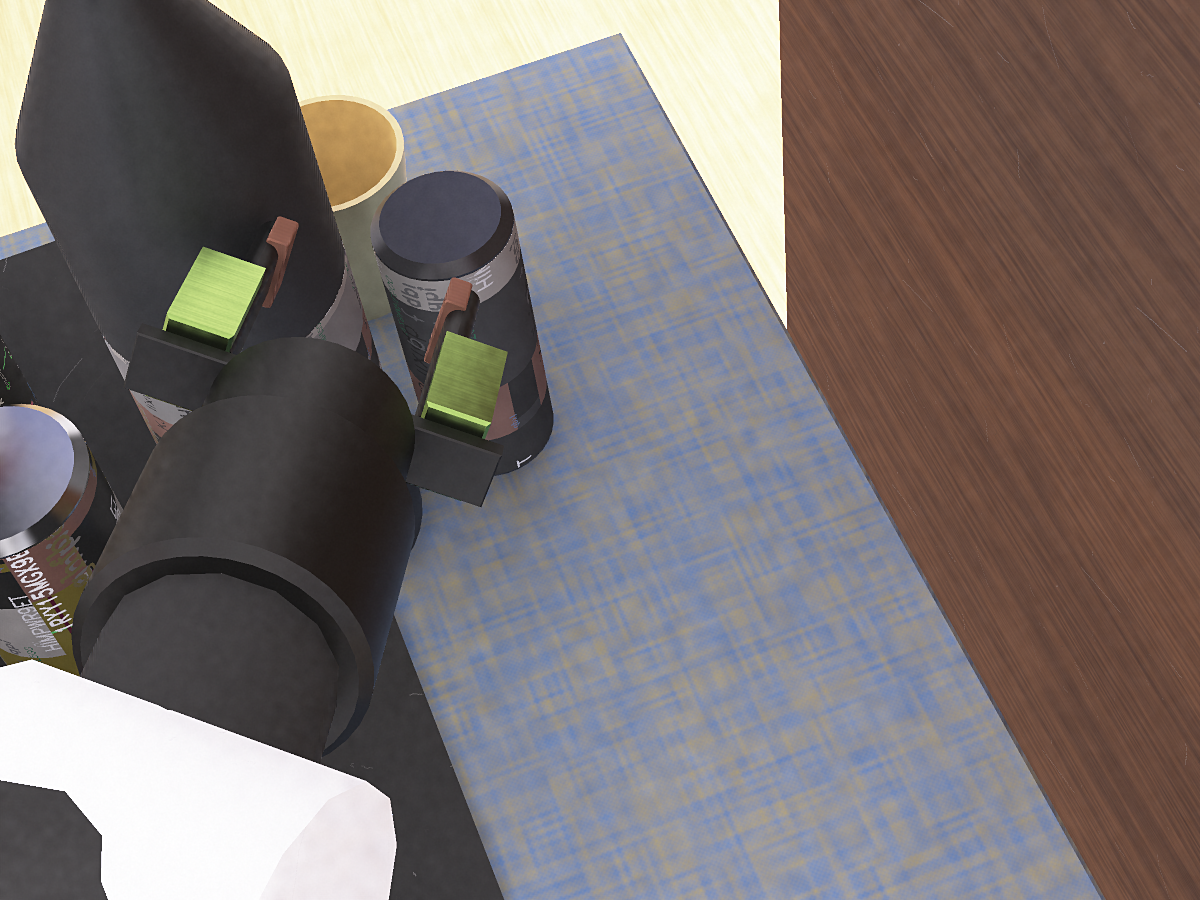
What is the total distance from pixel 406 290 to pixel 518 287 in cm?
4.5

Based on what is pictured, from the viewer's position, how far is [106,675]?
403mm

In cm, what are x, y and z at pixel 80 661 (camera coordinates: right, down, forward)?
(-12.1, 4.9, 44.4)

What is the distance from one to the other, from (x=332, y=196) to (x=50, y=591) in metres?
0.253

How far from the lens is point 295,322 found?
629 mm

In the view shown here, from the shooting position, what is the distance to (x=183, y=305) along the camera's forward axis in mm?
527

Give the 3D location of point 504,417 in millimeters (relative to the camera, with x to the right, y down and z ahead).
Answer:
(-38, -13, 756)

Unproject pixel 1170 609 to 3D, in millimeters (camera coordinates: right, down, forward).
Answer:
(225, 63, 752)

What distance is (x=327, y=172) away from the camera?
32.93 inches

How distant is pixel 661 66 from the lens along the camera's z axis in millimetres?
1813

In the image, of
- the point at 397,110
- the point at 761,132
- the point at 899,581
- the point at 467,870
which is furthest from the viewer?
the point at 761,132

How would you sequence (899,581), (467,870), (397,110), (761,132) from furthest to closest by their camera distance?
(761,132) > (397,110) > (899,581) > (467,870)

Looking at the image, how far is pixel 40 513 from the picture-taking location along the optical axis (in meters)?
0.647

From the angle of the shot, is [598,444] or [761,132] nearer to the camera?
[598,444]

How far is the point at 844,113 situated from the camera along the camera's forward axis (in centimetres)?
93.3

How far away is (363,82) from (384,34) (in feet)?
0.220

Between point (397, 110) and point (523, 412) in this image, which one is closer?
point (523, 412)

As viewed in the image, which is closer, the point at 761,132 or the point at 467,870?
the point at 467,870

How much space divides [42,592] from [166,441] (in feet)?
0.709

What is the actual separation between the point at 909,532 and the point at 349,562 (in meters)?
0.682

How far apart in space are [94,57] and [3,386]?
195mm

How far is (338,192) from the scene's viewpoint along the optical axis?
84.5 centimetres

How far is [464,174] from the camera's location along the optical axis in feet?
2.314
